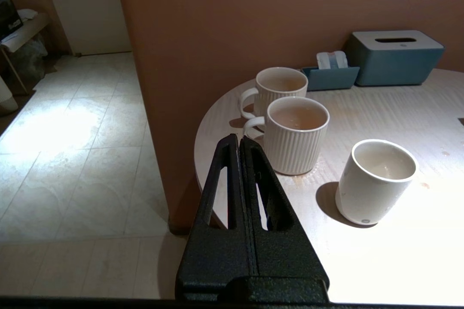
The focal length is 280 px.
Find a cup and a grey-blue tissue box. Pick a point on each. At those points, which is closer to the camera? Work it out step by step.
Cup: at (362, 187), depth ≈ 34.1 cm
Grey-blue tissue box: at (397, 56), depth ≈ 61.3 cm
Depths: 34.1 < 61.3
Closer: cup
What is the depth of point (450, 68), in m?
0.772
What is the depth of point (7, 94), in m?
1.844
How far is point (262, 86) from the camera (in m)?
0.531
